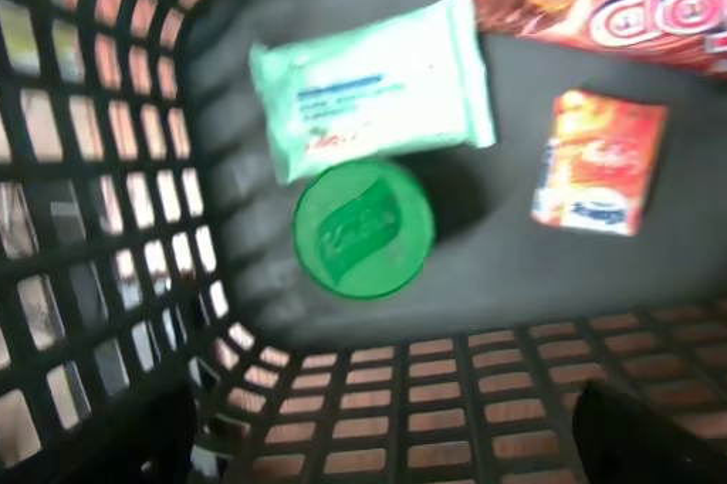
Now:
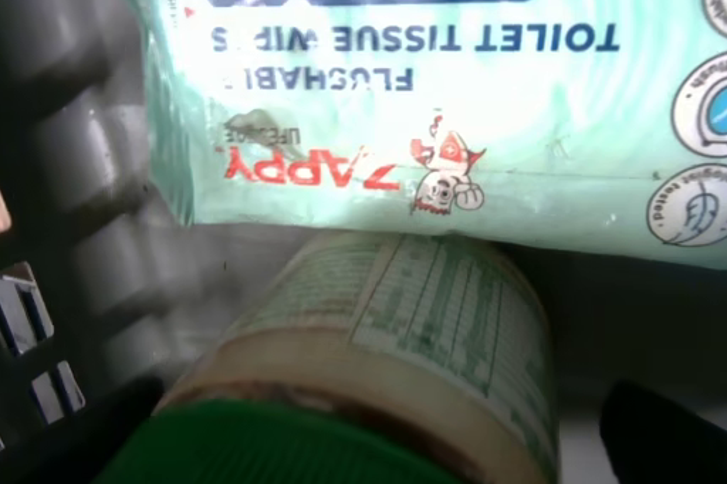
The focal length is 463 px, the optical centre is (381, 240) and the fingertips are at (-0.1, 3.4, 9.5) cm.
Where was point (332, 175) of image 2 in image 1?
[339, 141]
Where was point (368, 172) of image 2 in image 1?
[350, 138]
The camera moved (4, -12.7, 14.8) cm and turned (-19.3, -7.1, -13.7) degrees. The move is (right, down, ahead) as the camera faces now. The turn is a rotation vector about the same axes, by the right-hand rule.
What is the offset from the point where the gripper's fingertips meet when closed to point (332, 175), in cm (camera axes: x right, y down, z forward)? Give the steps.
Same point in image 1: (339, 141)
Lens distortion: small
With the camera's turn undone = (339, 141) rotated by (19.3, 7.1, 13.7) degrees = (443, -42)
Parallax in y = -42 - 175 = -217 px
Pixels from centre = -42 - 240 = -282 px
Depth = (focal length × move down - pixels from centre × move ahead) / parallax = (463 × (-12.7) - (-282) × 14.8) / (-217) = (-5880.1 - (-4173.6)) / (-217) = -1706.5 / (-217) = 7.9 cm
Right of the camera = (x - centre x) × depth / focal length = (332 - 381) × 7.9 / 463 = -0.8 cm
Down from the camera = (y - centre y) × depth / focal length = (175 - 240) × 7.9 / 463 = -1.1 cm
Offset = (right, down, depth) - fingertips = (-0.8, -1.1, 7.9) - (-0.1, 3.4, 9.5) = (-0.7, -4.5, -1.6) cm
Between the fingers? no
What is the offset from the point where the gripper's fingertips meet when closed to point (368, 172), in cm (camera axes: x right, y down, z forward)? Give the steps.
Same point in image 1: (350, 138)
Lens distortion: small
With the camera's turn undone = (350, 138) rotated by (19.3, 7.1, 13.7) degrees = (457, -43)
Parallax in y = -43 - 172 = -215 px
Pixels from centre = -43 - 240 = -283 px
Depth = (focal length × move down - pixels from centre × move ahead) / parallax = (463 × (-12.7) - (-283) × 14.8) / (-215) = (-5880.1 - (-4188.4)) / (-215) = -1691.7 / (-215) = 7.9 cm
Right of the camera = (x - centre x) × depth / focal length = (368 - 381) × 7.9 / 463 = -0.2 cm
Down from the camera = (y - centre y) × depth / focal length = (172 - 240) × 7.9 / 463 = -1.2 cm
Offset = (right, down, depth) - fingertips = (-0.2, -1.2, 7.9) - (-0.1, 3.4, 9.5) = (-0.1, -4.6, -1.6) cm
Between the fingers? no
